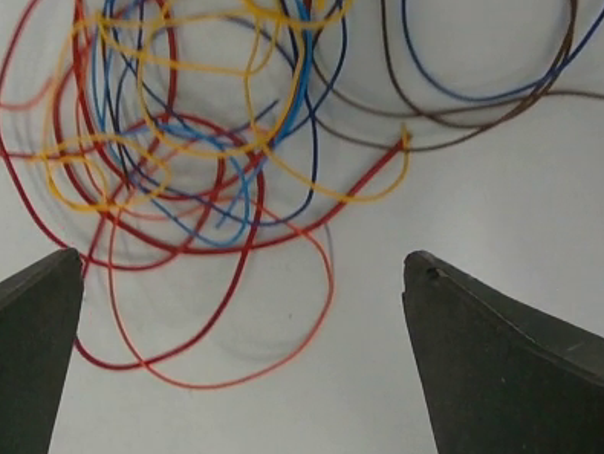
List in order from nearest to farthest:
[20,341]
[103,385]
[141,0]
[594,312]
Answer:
[20,341] → [594,312] → [141,0] → [103,385]

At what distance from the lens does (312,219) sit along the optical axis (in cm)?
29.3

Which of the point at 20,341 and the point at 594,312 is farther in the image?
the point at 594,312

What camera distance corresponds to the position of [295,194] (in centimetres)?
29.3

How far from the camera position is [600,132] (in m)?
0.25

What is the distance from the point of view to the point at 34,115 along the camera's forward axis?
32.5 cm

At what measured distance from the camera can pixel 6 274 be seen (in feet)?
1.17

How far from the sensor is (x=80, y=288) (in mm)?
146

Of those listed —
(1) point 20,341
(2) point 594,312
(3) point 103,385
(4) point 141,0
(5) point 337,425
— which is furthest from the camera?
(3) point 103,385

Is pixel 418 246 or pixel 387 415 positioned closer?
pixel 418 246

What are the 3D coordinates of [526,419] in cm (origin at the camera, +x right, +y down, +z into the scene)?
(3.2, 2.7, 8.9)

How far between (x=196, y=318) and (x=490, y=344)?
9.56 inches

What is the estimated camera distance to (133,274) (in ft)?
1.08

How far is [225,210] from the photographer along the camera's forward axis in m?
0.30

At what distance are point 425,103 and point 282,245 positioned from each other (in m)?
0.10

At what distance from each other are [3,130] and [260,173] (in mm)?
162

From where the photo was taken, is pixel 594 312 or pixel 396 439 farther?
pixel 396 439

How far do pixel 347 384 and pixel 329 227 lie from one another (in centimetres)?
8.2

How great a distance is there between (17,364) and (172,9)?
0.23 m

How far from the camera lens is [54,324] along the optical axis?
0.412 ft

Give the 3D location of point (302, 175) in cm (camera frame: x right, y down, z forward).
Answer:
(-0.1, -2.5, 29.0)

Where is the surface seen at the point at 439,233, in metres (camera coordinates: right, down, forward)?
(0.062, 0.002, 0.278)

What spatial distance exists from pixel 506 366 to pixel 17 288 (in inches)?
3.41
